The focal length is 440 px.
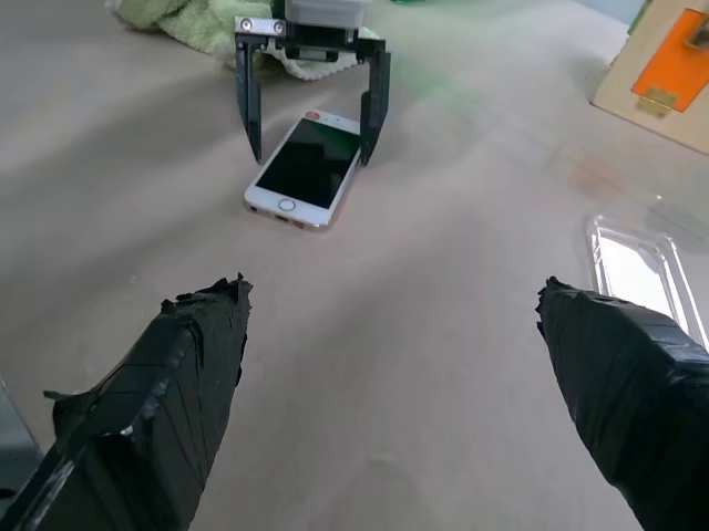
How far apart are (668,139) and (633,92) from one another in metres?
0.058

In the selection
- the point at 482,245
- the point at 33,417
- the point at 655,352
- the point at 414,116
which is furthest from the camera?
the point at 414,116

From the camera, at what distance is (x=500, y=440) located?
0.194 m

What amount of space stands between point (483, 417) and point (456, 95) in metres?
0.297

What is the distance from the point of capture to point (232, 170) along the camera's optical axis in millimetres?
282

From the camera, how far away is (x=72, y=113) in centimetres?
28.6

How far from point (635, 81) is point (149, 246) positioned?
43.6cm

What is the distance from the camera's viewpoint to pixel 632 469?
0.069 m

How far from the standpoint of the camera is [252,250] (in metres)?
0.244

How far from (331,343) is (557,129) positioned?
0.306 metres

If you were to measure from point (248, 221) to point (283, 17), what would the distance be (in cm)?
12.5

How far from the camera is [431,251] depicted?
26.5cm

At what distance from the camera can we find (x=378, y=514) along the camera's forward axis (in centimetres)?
16.6

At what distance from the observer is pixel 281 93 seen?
1.139 ft

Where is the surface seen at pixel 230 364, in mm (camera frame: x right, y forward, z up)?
(-24, 89, -20)

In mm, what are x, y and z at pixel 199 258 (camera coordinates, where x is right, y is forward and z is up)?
(-79, 234, 4)

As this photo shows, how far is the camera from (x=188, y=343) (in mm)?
68

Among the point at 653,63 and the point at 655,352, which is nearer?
the point at 655,352

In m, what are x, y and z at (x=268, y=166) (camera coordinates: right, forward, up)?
(-0.052, 0.283, 0.064)

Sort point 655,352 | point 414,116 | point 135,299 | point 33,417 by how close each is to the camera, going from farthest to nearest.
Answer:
point 414,116, point 135,299, point 33,417, point 655,352

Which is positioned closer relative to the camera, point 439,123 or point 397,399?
point 397,399

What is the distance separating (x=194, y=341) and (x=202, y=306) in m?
0.010

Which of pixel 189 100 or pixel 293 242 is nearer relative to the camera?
pixel 293 242
